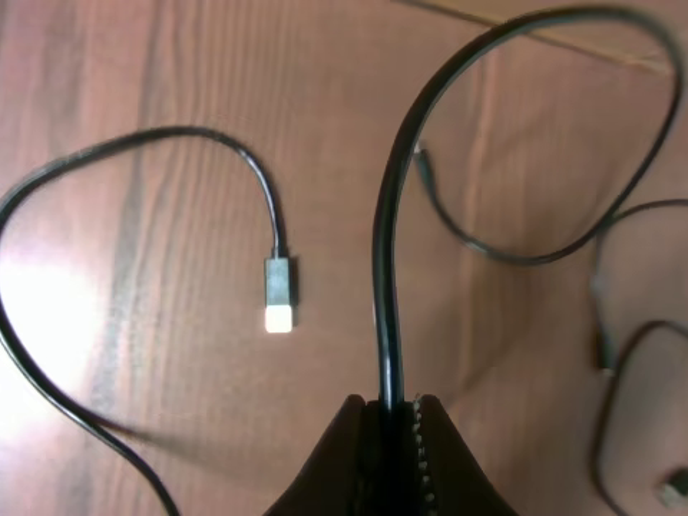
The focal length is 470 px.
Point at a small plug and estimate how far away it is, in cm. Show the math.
Location: (280, 300)
Opposite edges: (279, 257), (279, 331)
Size in the image = 331 - 257 = 74 px
True size: about 4.2 cm
Depth = focal length * true size / size in the image = 470 * 4.2 / 74 = 26.7 cm
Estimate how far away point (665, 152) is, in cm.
35.2
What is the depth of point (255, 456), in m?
0.254
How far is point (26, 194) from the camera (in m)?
0.228
